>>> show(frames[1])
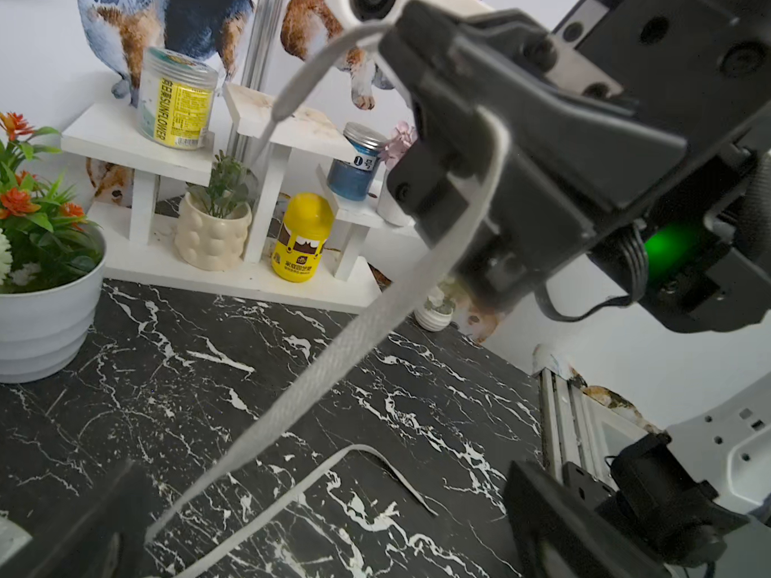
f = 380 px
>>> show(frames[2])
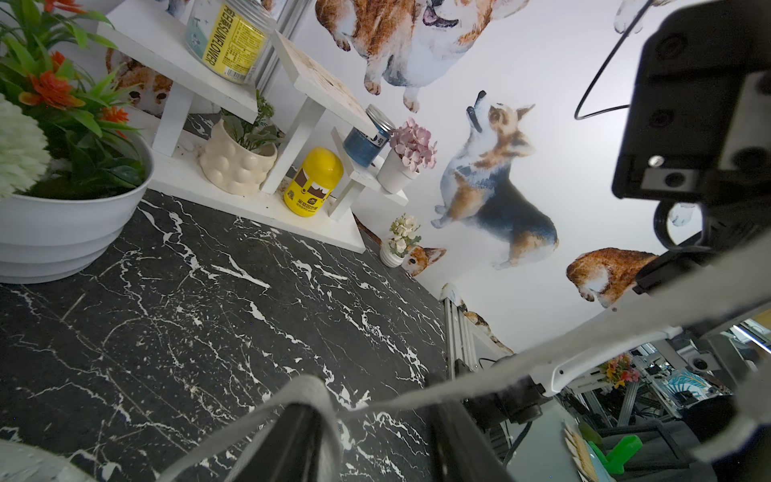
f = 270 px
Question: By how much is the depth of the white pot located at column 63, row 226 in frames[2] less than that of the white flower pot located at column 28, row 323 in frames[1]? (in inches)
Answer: 4.1 inches.

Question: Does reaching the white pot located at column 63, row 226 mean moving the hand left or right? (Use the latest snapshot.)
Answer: Left.

